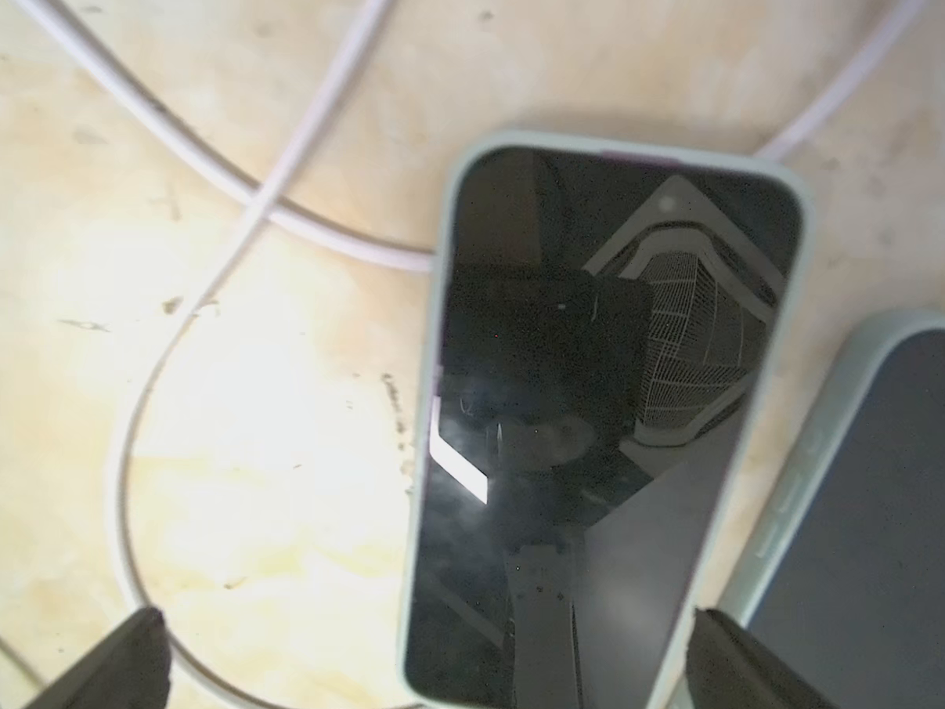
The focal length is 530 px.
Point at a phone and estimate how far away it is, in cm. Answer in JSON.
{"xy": [620, 260], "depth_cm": 11.6}
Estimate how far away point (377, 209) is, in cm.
12.1
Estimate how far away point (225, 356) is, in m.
0.134
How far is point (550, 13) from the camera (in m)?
0.108
